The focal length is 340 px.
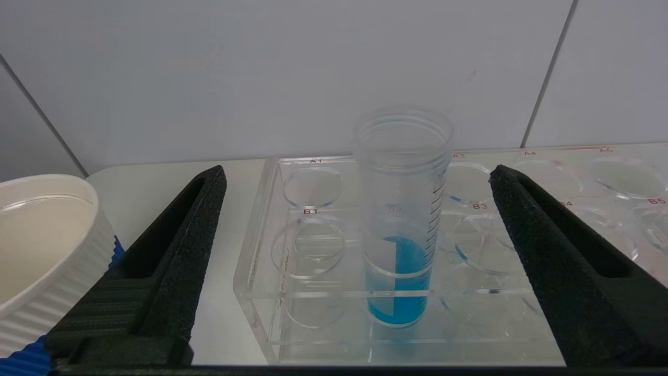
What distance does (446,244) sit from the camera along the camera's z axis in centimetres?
19.4

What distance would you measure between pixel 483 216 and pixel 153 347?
0.192 metres

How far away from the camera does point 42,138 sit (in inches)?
11.99

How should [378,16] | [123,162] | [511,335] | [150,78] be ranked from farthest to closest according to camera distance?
[123,162], [150,78], [378,16], [511,335]

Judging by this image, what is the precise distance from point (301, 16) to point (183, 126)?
140 mm

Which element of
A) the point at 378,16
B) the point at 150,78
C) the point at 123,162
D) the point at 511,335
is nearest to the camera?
the point at 511,335

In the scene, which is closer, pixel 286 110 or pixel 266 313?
pixel 266 313

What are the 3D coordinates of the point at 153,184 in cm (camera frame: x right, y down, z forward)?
(-15.6, -0.1, 29.6)

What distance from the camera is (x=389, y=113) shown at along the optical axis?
0.902 feet

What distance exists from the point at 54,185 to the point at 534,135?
338 mm

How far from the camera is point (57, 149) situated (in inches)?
12.27

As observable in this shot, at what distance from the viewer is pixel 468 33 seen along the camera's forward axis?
23.2 cm

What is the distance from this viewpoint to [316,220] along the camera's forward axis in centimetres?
20.8

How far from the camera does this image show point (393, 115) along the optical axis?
276mm

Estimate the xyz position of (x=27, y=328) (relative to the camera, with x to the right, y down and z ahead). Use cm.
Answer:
(-10.8, 5.1, 11.9)

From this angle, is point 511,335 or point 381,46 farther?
point 381,46

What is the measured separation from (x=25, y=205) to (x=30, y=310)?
72mm

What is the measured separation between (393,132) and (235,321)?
0.186 meters

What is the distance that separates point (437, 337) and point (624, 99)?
0.247 metres

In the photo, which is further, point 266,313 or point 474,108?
point 474,108

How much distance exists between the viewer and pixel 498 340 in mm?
181

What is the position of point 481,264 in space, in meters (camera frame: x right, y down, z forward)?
(0.084, 0.044, 0.186)

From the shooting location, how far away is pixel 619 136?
11.37 inches
